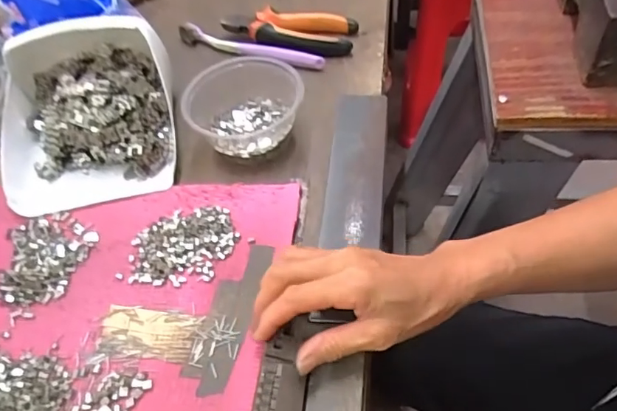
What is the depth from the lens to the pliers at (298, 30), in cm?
55.8
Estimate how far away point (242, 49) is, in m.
0.547
